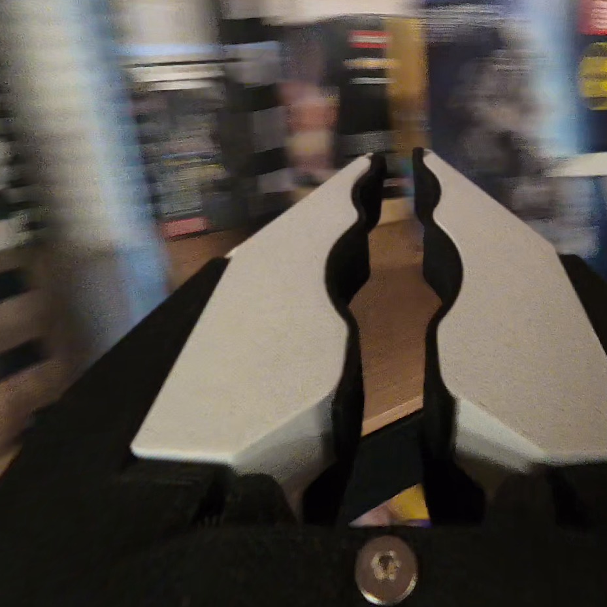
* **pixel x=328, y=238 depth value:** 10.0 cm
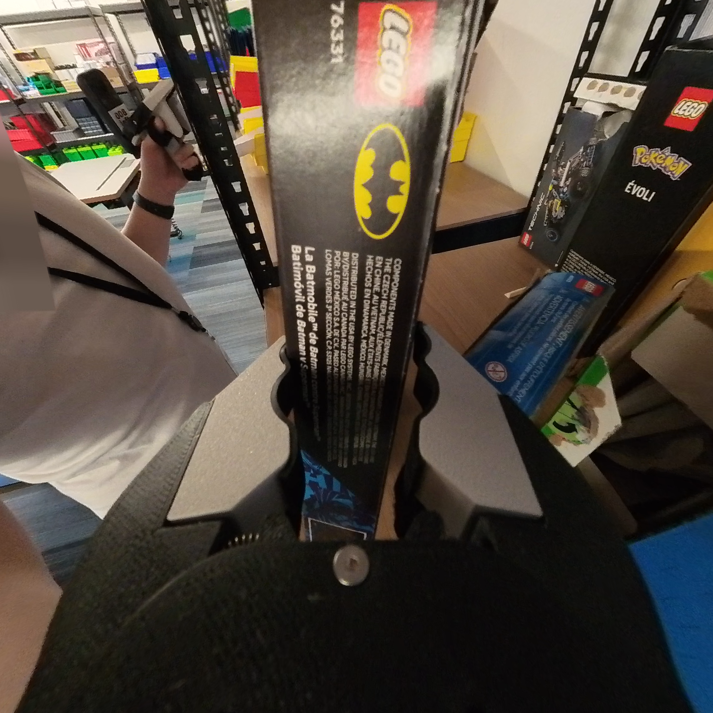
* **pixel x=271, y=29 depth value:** 6.2 cm
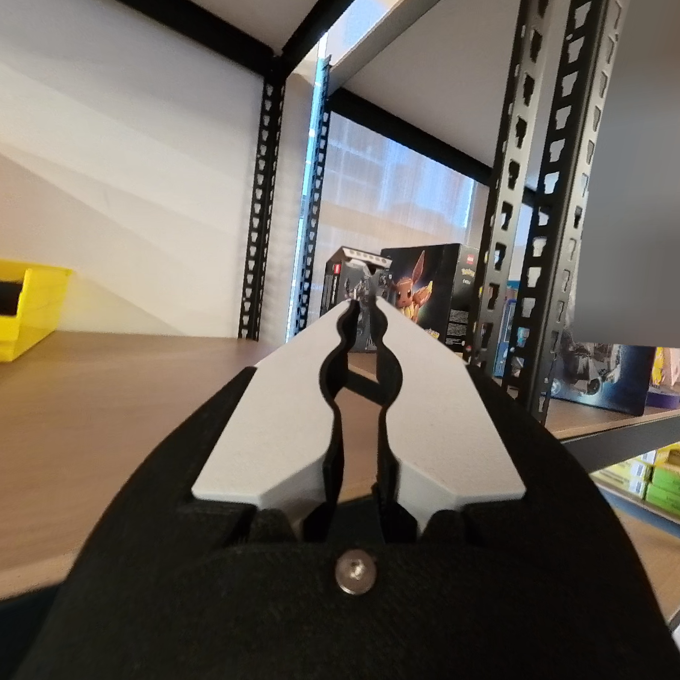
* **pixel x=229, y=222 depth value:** 73.9 cm
